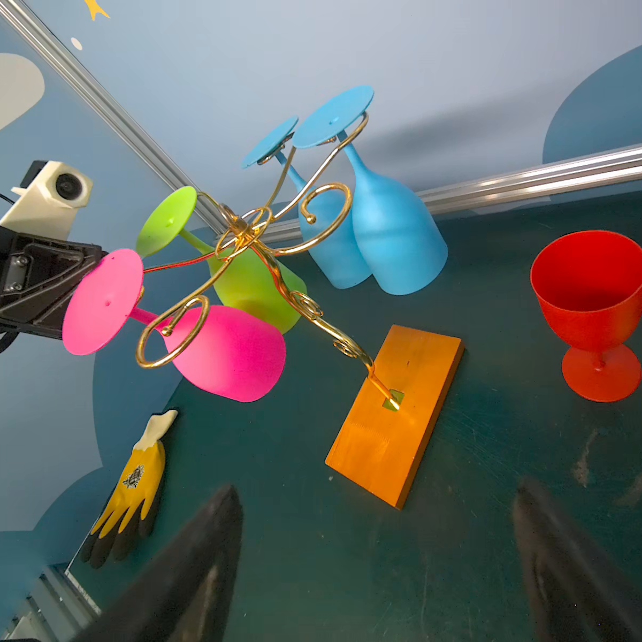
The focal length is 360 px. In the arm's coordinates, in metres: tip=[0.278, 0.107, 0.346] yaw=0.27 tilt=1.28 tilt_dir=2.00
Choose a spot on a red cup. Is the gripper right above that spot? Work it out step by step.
Red cup: pixel (589, 270)
Going straight down, the gripper lands at: (554, 632)
Error right in the image ≈ 0.127 m
Error up in the image ≈ 0.229 m
Image right, in the arm's axes = (cos(yaw), sin(yaw)) = (cos(0.27), sin(0.27)) = (0.964, 0.267)
Image up, in the arm's axes = (-sin(yaw), cos(yaw)) = (-0.267, 0.964)
Move = error right × image right + error up × image up = 0.127 × (0.964, 0.267) + 0.229 × (-0.267, 0.964) = (0.061, 0.255) m
Goal = tip + move = (0.278, 0.107) + (0.061, 0.255) = (0.339, 0.362) m
Distance to move = √(0.061² + 0.255²) = 0.262 m
Lined up (within 0.02 m)? 0.262 ≥ 0.02, so no
